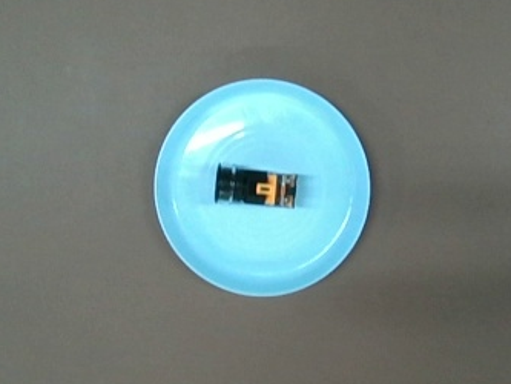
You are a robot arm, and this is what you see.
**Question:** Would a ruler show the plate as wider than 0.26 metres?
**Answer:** No.

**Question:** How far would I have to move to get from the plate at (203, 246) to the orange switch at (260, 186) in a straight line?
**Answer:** Straight line: 0.084 metres.

